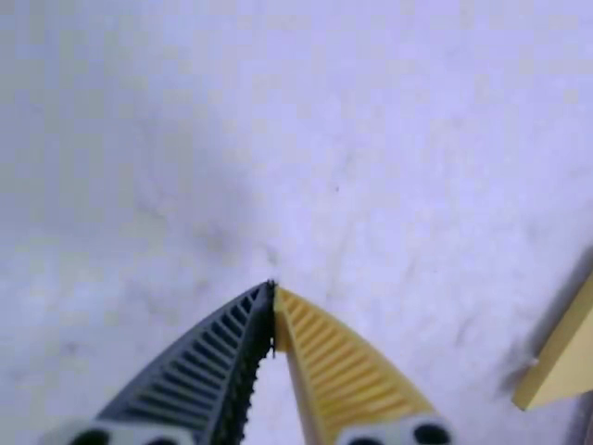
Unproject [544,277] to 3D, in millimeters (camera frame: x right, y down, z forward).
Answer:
(90, 20, 152)

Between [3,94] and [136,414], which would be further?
[3,94]

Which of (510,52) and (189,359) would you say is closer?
(189,359)

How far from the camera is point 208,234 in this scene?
138 mm

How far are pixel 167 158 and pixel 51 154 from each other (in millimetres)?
35

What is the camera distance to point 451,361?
0.498 ft

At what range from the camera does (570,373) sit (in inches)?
5.80

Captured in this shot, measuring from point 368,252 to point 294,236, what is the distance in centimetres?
2.6

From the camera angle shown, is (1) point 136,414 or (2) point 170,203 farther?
(2) point 170,203

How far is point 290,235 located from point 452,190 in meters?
0.058

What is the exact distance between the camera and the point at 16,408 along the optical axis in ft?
0.452

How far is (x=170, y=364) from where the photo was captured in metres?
0.091

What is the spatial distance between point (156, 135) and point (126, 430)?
8.9cm

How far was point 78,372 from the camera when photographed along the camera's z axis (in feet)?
0.454

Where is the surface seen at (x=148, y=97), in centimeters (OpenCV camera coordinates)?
(-4.6, -3.9, 13.2)

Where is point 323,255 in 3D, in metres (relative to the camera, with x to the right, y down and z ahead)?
(0.009, 0.011, 0.143)

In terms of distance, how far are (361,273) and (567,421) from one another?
0.333 ft

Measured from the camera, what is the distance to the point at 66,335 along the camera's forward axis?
0.449ft

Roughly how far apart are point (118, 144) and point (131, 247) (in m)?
0.033

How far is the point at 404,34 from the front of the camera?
0.450ft

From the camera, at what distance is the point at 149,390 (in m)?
0.084
